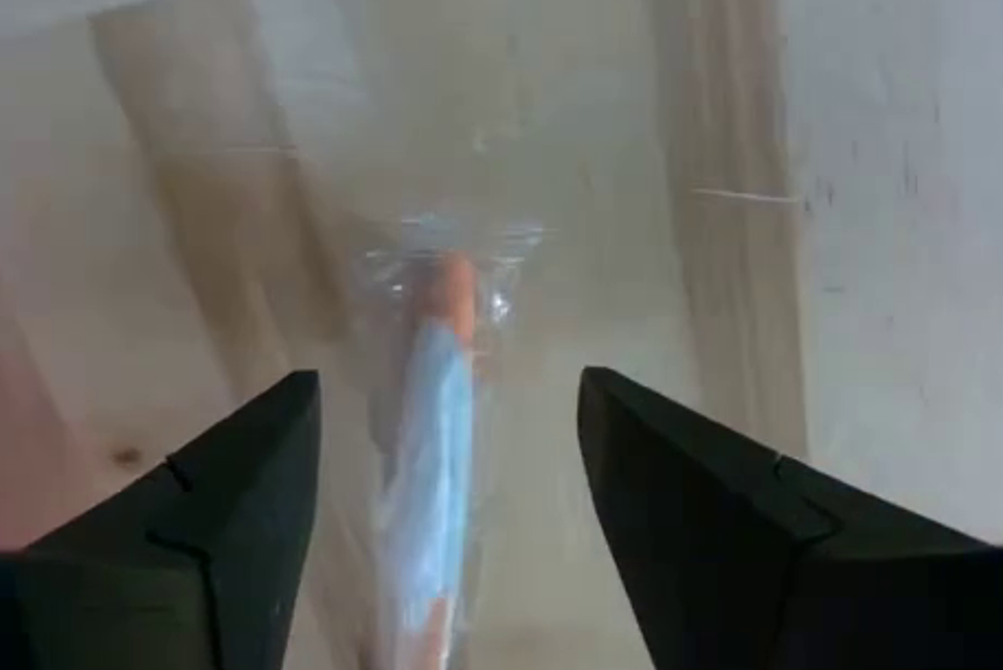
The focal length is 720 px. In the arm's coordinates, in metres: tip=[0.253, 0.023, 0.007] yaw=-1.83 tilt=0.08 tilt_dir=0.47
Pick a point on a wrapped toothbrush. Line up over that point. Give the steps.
Wrapped toothbrush: pixel (435, 433)
Where the gripper would land: (464, 370)
Error right in the picture: about -0.005 m
Error up in the picture: about -0.012 m
Picture right, in the arm's axes = (cos(yaw), sin(yaw)) = (cos(-1.83), sin(-1.83)) = (-0.256, -0.967)
Picture up, in the arm's axes = (-sin(yaw), cos(yaw)) = (0.967, -0.256)
Move = error right * picture right + error up * picture up = -0.005 * (-0.256, -0.967) + (-0.012) * (0.967, -0.256) = (-0.010, 0.008) m
Target = tip + move = (0.253, 0.023) + (-0.010, 0.008) = (0.243, 0.031) m
Distance to move = sqrt((-0.010)^2 + 0.008^2) = 0.013 m
Lined up to begin with (within 0.02 m)? 0.013 < 0.02, so yes
